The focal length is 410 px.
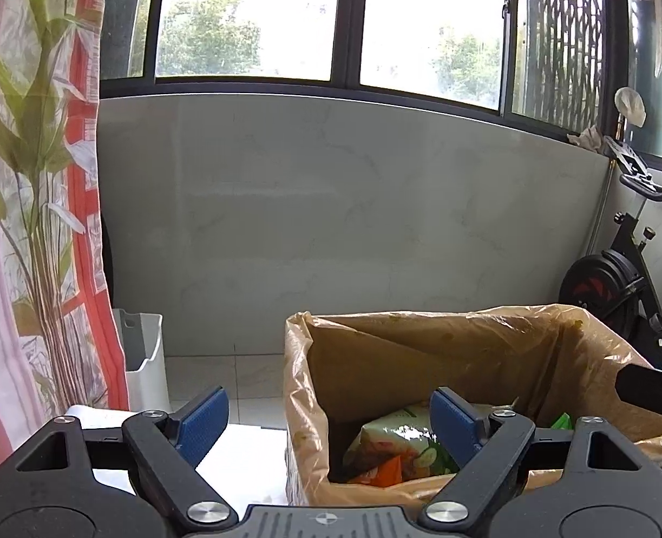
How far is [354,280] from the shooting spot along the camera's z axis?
1572 mm

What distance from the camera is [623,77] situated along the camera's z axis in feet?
5.232

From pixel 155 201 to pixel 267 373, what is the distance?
2.503 ft

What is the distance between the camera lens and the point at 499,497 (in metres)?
0.066

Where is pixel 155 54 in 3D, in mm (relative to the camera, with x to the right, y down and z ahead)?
(-622, -782, 1218)

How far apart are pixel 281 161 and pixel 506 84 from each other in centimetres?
106.9

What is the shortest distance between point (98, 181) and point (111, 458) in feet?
4.602

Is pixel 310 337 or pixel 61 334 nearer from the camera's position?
pixel 310 337

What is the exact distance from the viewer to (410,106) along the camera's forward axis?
4.899ft

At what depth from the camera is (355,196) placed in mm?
1458

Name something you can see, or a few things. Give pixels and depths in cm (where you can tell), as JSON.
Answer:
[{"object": "brown plastic bag", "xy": [444, 354], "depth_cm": 35.4}, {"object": "orange snack bag", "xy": [384, 474], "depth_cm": 28.1}, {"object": "small white bin", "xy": [143, 360]}, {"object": "exercise bike", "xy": [602, 286], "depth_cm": 144.4}, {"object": "green snack bag", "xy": [398, 444], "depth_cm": 29.7}]

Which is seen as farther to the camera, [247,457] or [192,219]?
[192,219]

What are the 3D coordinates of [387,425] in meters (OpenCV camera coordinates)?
(0.047, 0.128, 0.315)

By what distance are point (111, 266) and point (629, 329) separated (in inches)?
76.44

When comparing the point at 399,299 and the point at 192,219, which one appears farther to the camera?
the point at 399,299

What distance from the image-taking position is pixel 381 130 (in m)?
1.399

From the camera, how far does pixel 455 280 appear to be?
5.529 feet

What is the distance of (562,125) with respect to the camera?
1.724 m
